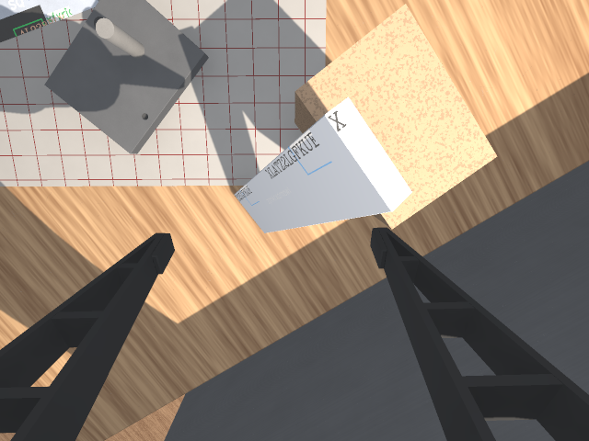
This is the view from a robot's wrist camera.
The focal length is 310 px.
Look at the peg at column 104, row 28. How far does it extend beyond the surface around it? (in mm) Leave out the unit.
58

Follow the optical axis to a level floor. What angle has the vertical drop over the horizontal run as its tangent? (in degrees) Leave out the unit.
78

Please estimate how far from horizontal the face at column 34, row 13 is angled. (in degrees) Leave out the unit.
0

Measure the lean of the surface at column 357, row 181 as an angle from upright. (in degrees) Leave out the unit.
27

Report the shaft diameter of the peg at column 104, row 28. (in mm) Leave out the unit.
17

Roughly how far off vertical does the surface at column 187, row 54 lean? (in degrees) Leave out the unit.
90

